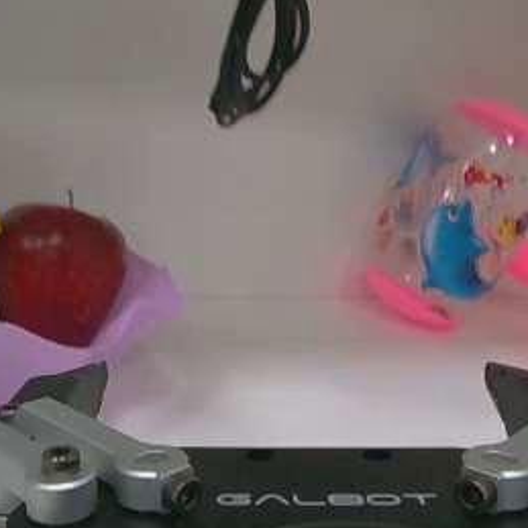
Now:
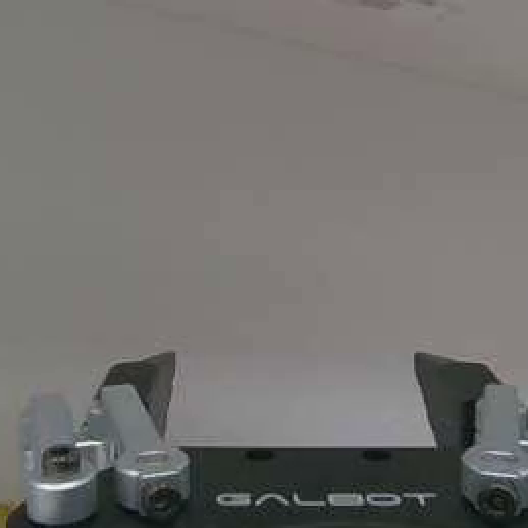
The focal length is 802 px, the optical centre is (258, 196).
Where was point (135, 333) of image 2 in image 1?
out of view
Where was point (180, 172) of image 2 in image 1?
out of view
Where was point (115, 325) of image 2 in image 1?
out of view
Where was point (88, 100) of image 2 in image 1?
out of view
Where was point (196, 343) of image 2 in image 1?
[33, 66]
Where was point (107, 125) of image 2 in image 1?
out of view
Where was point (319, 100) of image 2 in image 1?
out of view
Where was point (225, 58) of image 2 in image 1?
out of view
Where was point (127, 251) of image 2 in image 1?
out of view
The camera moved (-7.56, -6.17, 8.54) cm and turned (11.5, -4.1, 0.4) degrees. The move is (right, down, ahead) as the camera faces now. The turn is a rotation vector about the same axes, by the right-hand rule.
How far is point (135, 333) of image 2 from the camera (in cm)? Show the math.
In image 1: out of view, so can't triangulate
Depth by eye: about 45.0 cm
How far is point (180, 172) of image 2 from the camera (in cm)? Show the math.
In image 1: out of view, so can't triangulate
Depth by eye: about 45.5 cm
